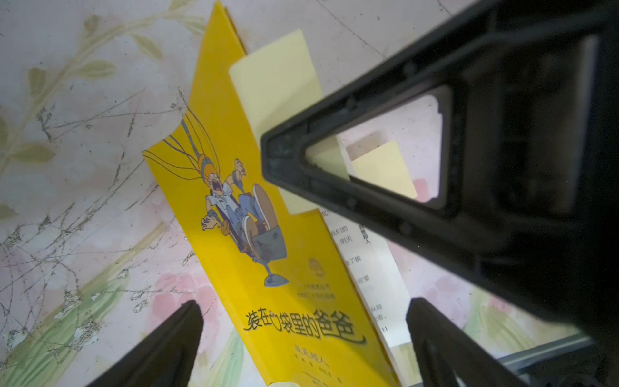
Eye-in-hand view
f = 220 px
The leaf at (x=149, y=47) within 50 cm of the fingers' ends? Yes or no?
yes
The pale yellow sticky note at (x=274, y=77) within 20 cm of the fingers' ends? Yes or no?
yes
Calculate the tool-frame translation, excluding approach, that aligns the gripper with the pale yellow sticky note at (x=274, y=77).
left: 1.1 cm and up: 8.7 cm
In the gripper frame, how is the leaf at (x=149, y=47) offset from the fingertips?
left: 12.5 cm, up: 10.4 cm and forward: 13.9 cm
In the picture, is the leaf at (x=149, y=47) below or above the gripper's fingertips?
above
